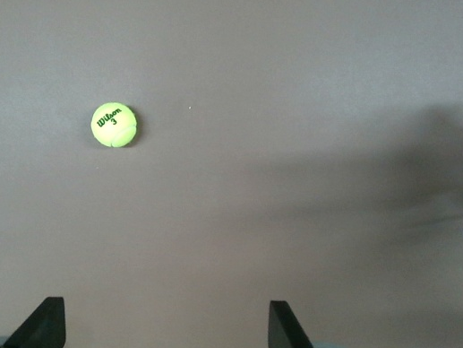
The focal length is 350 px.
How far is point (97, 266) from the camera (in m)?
0.610
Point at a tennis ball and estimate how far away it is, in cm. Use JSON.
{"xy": [113, 122], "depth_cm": 51.6}
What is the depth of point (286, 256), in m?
0.612
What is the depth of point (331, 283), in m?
0.621
